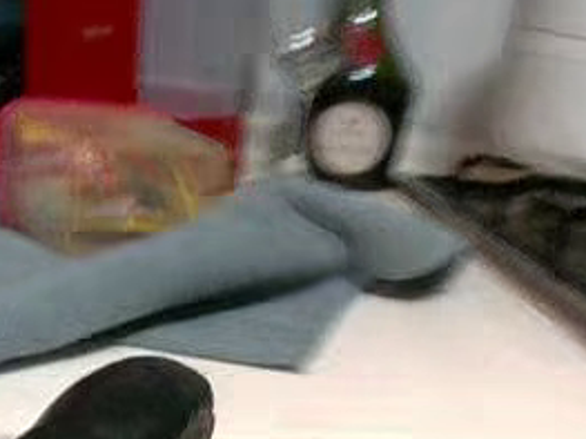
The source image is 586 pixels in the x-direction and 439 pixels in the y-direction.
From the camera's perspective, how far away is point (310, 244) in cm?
40.6

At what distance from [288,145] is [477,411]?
45.1cm

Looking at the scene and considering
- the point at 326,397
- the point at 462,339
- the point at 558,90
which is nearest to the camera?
the point at 326,397

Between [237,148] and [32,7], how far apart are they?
0.524ft

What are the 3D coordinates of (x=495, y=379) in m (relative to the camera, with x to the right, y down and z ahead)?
(0.075, 0.060, 0.324)

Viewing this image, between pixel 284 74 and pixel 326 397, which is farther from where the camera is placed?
pixel 284 74

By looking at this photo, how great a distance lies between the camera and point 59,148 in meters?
0.419

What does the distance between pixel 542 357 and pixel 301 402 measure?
4.52 inches

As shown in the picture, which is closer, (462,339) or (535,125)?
(462,339)

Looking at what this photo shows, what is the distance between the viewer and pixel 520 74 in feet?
2.225

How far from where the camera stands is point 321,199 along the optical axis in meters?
0.432

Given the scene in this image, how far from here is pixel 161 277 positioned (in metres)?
0.340

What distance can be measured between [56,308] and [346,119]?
1.370ft

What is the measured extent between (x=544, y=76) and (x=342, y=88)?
0.151 m

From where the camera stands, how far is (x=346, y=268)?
0.424 metres

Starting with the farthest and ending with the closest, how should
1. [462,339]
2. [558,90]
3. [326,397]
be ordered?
[558,90] > [462,339] > [326,397]

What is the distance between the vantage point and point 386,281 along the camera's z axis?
43.0 centimetres

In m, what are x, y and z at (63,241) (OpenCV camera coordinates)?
(-0.102, 0.011, 0.423)

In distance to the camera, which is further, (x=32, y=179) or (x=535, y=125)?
(x=535, y=125)

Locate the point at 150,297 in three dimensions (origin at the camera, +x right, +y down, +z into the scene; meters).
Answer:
(-0.051, 0.029, 0.335)

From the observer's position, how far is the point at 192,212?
1.426ft

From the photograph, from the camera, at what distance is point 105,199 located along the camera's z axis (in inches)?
16.64

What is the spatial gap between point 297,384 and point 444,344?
0.260ft
